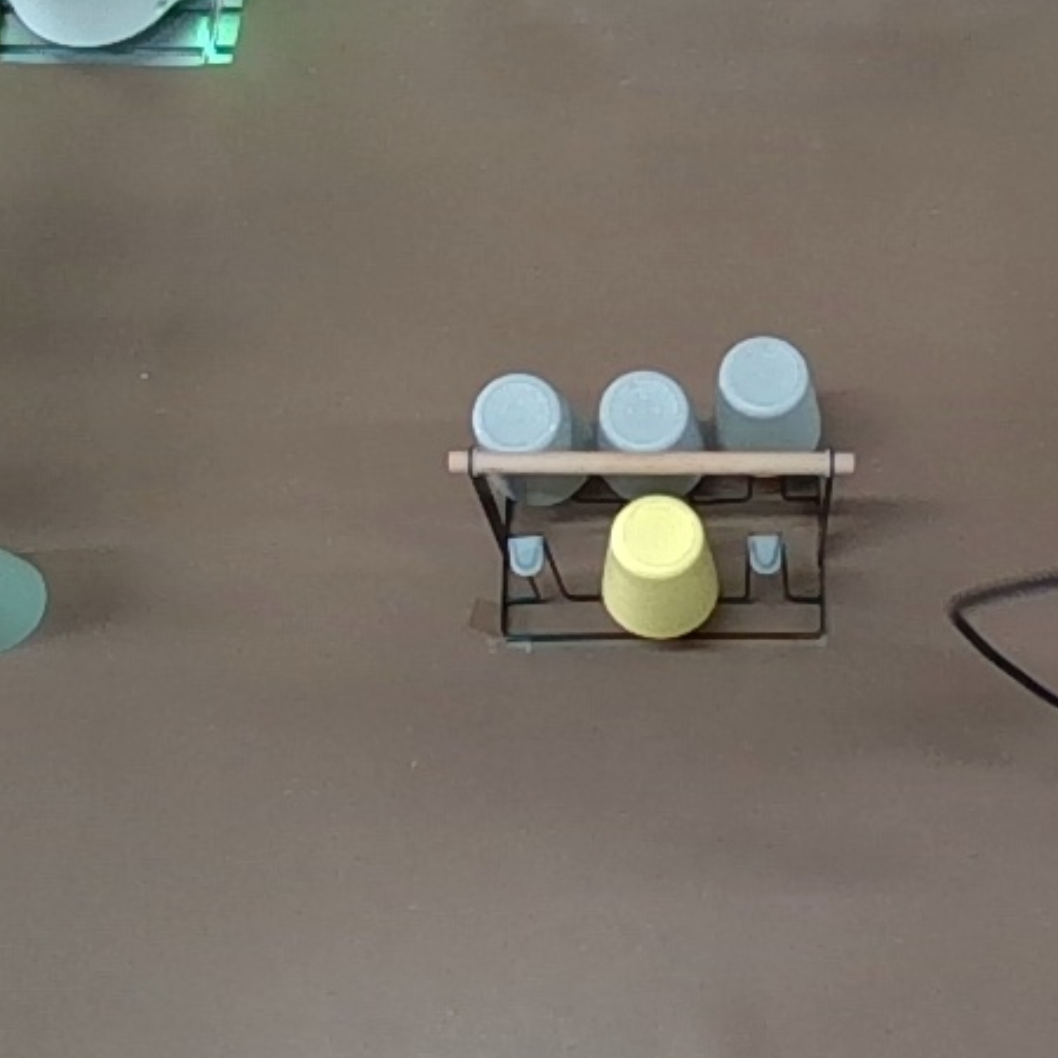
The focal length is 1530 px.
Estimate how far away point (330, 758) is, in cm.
107.8
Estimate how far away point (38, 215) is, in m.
1.221
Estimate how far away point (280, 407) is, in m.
1.166
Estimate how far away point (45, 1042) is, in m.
1.013
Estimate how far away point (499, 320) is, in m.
1.190
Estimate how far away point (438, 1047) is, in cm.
101.4
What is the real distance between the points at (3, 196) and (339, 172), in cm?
26.8
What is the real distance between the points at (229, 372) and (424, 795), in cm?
36.9
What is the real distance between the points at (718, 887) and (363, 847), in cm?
24.7
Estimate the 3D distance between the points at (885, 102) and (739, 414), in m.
0.402
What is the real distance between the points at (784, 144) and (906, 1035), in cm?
69.0
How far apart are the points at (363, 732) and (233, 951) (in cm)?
16.9
